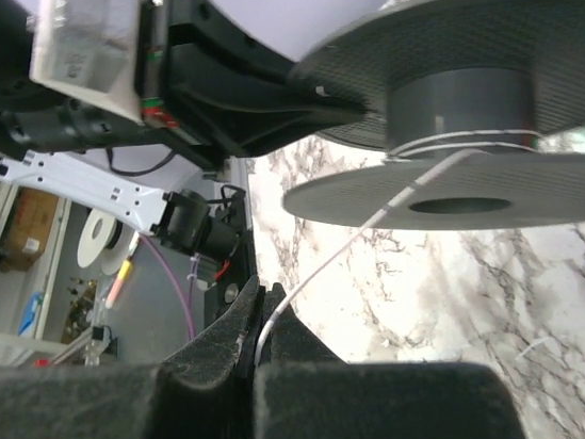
Order the spool at x=464, y=99 and the point at x=190, y=250 by distance to the camera: which is closest?
1: the point at x=190, y=250 2: the spool at x=464, y=99
-> 2
Between the point at x=67, y=165 and the point at x=146, y=275, how much farther out is the latter?
1: 14.5 inches 2: 7.8 inches 3: 4.2 inches
-> 1
Report the depth value at the point at x=32, y=286.
1: 156.4 inches 2: 89.3 inches 3: 273.9 inches
-> 2
The point at x=1, y=83 and the point at x=72, y=262: which of them is farther from the lens?
1: the point at x=72, y=262 2: the point at x=1, y=83
-> 1
